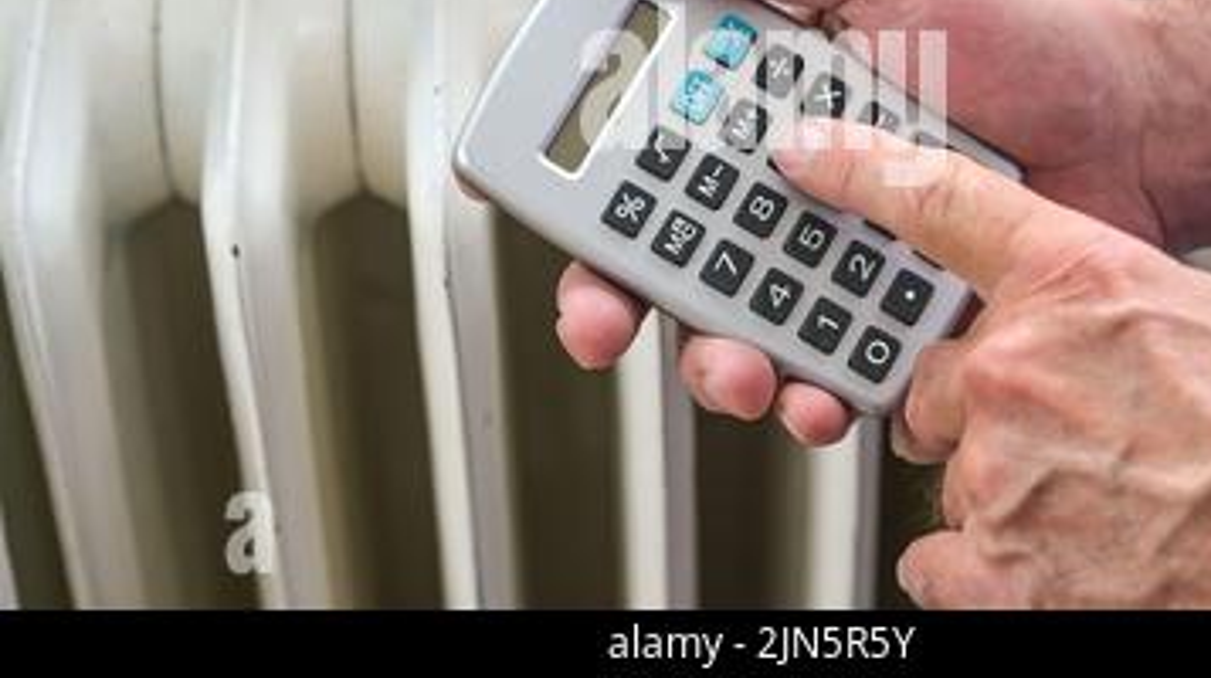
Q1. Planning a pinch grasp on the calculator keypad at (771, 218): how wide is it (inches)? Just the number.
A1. 2.5

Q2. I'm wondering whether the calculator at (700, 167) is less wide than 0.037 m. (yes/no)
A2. No.

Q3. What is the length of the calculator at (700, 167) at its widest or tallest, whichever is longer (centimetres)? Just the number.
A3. 11.6

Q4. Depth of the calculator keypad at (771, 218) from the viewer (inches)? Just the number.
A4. 30.8

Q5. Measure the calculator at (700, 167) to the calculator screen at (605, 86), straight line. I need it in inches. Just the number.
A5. 1.1

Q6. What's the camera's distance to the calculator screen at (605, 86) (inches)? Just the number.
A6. 31.0

